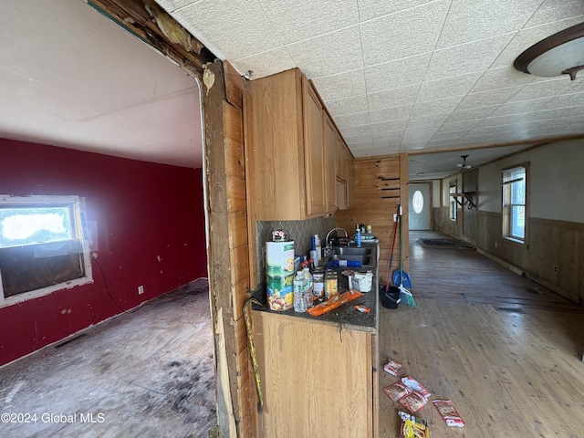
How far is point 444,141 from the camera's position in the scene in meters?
2.94

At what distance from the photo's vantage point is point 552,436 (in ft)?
4.66

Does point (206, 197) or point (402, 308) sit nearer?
point (206, 197)

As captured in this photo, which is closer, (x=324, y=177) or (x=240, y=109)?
(x=240, y=109)

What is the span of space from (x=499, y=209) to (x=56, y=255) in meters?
7.86

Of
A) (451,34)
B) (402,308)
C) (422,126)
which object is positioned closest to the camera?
(451,34)

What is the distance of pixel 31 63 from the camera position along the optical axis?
1153 mm

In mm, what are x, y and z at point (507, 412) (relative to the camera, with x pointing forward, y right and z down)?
(1596, 1511, 1357)

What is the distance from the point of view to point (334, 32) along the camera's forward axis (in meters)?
0.96

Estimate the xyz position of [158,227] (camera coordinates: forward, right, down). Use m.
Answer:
(4.02, -2.36, 0.15)

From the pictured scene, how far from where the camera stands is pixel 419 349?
2312mm

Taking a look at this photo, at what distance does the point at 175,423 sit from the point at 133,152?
3.12 metres

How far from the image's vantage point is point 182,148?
9.78 ft

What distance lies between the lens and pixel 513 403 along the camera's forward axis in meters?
1.66

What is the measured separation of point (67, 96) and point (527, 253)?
21.3 ft

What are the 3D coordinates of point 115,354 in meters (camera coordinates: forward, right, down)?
(2.42, -1.87, 1.44)

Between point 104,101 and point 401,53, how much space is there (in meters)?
1.90

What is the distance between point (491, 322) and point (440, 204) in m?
8.22

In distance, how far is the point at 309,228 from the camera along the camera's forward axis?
8.05 ft

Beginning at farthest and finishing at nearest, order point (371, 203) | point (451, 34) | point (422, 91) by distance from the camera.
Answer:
point (371, 203), point (422, 91), point (451, 34)

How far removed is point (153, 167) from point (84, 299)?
2183mm

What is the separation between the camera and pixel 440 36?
103 cm

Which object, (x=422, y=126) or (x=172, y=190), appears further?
(x=172, y=190)
